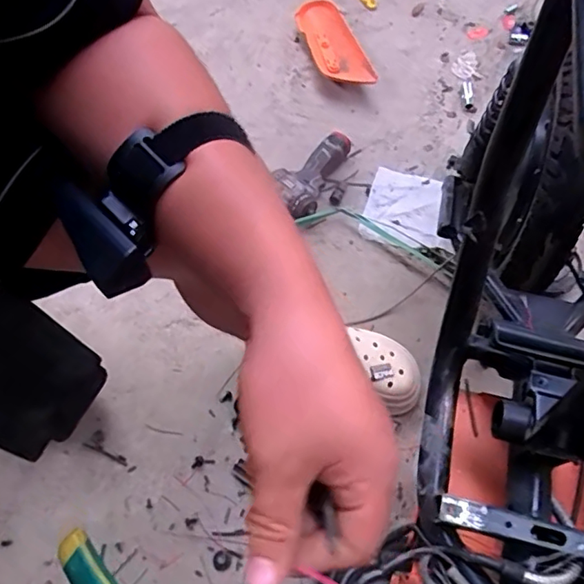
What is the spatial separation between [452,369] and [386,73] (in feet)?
2.80

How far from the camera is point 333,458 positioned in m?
0.24

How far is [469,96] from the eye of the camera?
1129 millimetres

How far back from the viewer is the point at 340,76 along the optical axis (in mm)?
1154

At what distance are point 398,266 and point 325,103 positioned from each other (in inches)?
16.87

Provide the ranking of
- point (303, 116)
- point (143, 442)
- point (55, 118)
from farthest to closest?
point (303, 116)
point (143, 442)
point (55, 118)

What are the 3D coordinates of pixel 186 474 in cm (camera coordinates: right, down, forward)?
(-15.5, 26.9, 80.3)

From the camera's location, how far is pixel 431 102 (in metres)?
1.16

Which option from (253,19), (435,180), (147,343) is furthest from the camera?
(253,19)

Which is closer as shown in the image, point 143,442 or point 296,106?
point 143,442

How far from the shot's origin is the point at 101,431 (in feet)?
2.73

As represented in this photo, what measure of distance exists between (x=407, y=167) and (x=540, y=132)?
0.38m

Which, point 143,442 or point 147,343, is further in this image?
point 147,343

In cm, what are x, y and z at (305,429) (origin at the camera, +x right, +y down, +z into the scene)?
(0.6, 6.2, 24.2)

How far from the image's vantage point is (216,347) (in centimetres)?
90.1

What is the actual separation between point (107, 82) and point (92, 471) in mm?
656

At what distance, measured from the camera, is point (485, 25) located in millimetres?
1254

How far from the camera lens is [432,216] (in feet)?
3.21

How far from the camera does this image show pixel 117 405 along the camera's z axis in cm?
85.2

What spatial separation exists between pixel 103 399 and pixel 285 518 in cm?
68.3

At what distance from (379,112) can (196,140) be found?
93.2 cm

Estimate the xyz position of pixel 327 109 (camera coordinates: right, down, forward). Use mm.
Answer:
(76, -394, 1140)

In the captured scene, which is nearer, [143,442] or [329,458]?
[329,458]
